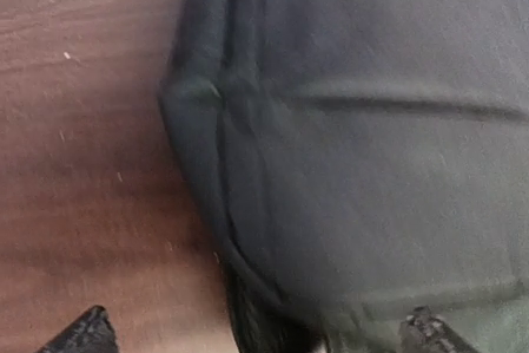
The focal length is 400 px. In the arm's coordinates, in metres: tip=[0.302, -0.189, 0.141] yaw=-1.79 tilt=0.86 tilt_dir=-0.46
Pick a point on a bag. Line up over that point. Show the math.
Bag: at (384, 139)
Spot straight below the gripper: (198, 307)
Gap right in the image ≈ 0.072 m
Gap up in the image ≈ 0.077 m
Image right, in the arm's axes = (cos(yaw), sin(yaw)) = (cos(-1.79), sin(-1.79)) = (-0.217, -0.976)
Image up, in the arm's axes = (-sin(yaw), cos(yaw)) = (0.976, -0.217)
Move = gap right * image right + gap up * image up = 0.072 * (-0.217, -0.976) + 0.077 * (0.976, -0.217) = (0.060, -0.087) m
Goal = tip + move = (0.302, -0.189) + (0.060, -0.087) = (0.362, -0.276) m
Distance to move = sqrt(0.060^2 + (-0.087)^2) = 0.106 m
Lined up before moving (within 0.02 m)? 0.106 >= 0.02, so no
